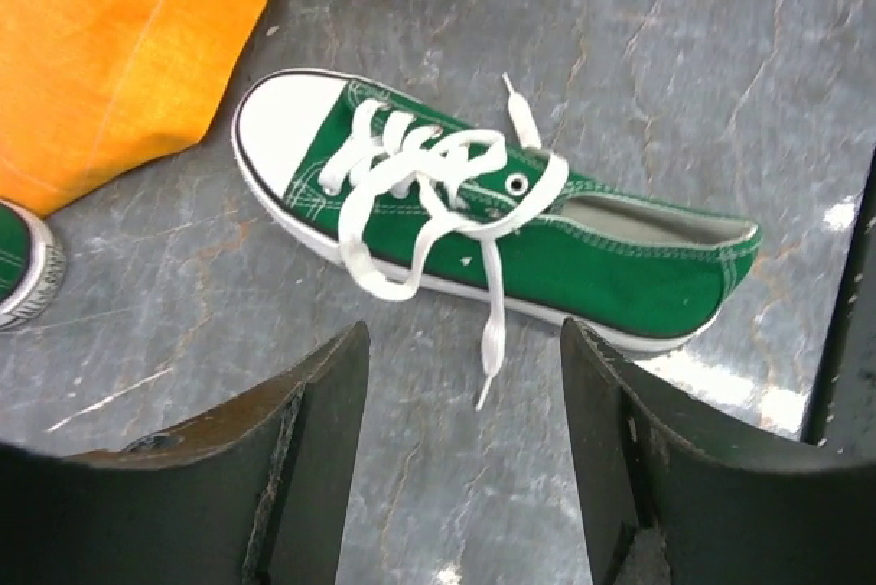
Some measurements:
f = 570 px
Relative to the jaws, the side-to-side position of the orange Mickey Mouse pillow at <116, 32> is 7.0 inches left.
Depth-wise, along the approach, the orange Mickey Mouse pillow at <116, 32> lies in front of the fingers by 7.5 inches.
